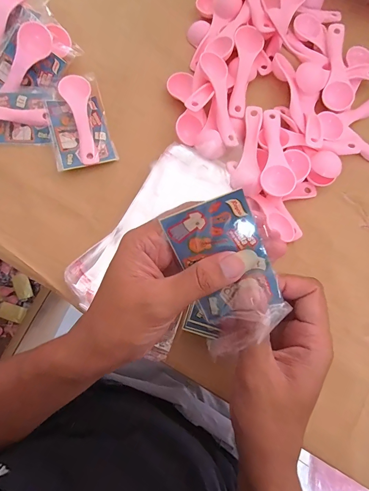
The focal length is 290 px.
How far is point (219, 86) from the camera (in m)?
0.324
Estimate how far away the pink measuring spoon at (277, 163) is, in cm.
32.3
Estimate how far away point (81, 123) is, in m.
0.337
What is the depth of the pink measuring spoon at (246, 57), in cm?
34.7
